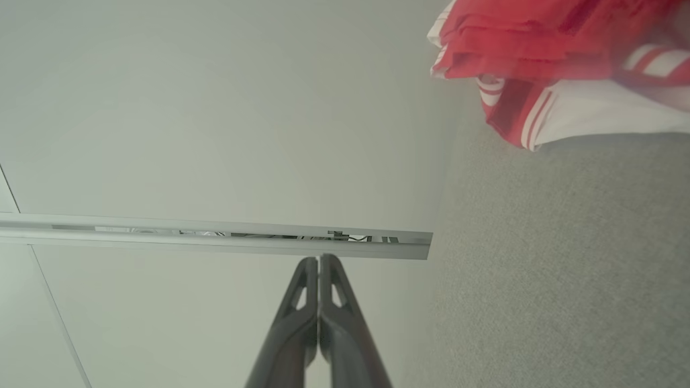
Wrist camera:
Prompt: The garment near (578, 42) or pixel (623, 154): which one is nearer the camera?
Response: The garment near (578, 42)

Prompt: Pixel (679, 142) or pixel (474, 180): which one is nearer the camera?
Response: Pixel (679, 142)

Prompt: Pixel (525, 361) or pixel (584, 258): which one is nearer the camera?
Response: Pixel (584, 258)

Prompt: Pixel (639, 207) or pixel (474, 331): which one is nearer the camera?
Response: Pixel (639, 207)

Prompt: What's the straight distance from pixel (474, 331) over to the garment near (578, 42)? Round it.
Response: 10 inches

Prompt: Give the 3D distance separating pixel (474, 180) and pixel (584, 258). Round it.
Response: 6 inches

